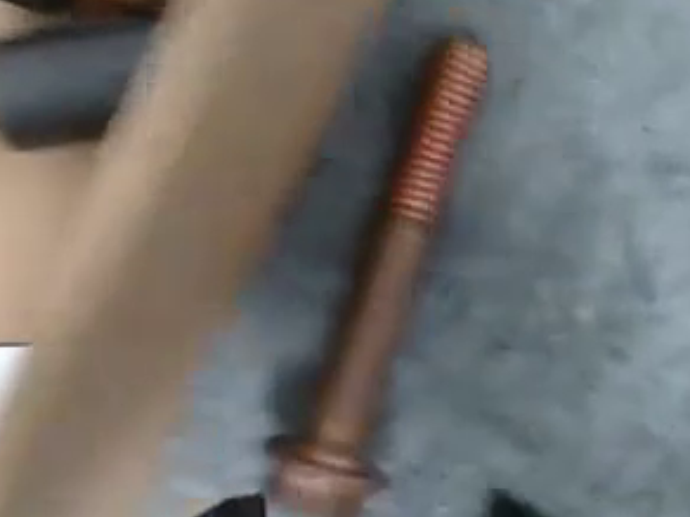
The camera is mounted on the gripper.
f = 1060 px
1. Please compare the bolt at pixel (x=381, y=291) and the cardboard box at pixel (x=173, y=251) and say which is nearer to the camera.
The cardboard box.
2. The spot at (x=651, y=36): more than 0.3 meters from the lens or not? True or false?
False.
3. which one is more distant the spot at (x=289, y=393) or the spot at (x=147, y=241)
The spot at (x=289, y=393).
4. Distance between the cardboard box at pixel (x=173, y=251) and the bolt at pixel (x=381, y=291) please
0.043 meters.
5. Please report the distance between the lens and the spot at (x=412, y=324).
0.170 meters.
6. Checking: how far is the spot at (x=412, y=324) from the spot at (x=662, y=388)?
0.040 meters.
